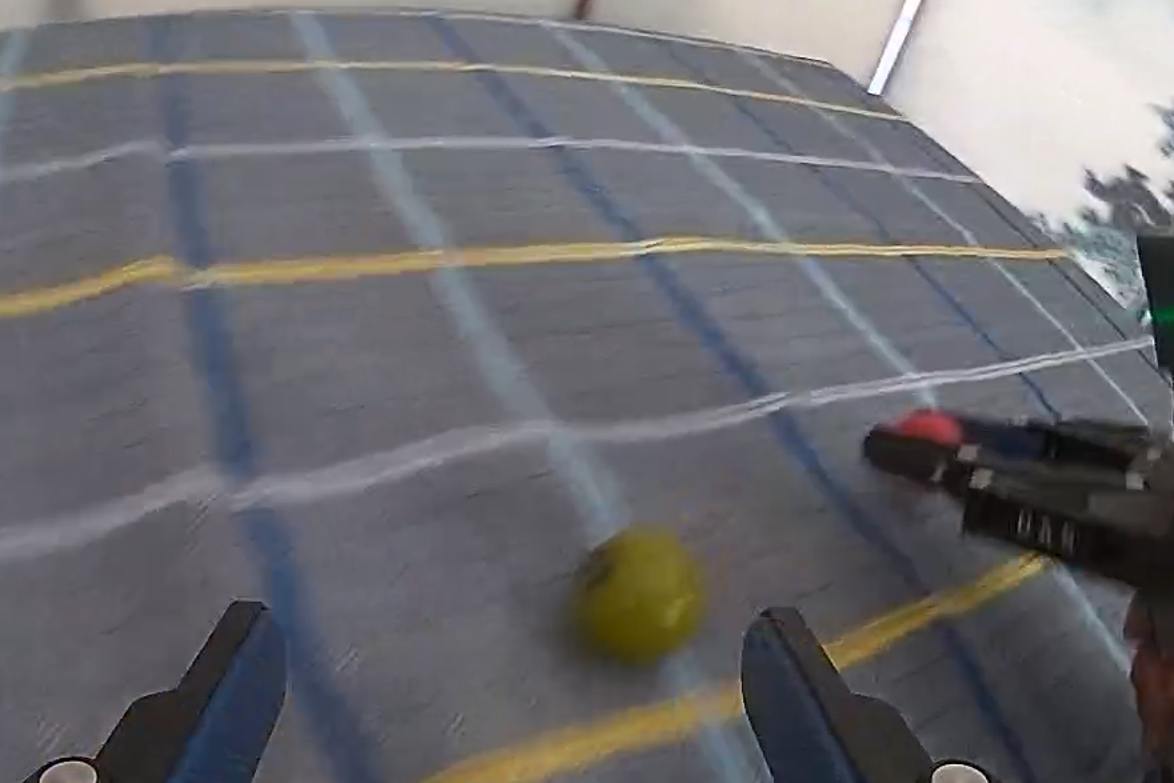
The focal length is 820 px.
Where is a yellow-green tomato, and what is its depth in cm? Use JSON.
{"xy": [638, 595], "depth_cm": 21.4}
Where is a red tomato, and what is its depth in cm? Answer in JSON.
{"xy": [925, 426], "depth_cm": 28.5}
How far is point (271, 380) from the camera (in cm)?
27.4
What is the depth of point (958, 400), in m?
0.37
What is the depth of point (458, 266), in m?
0.35
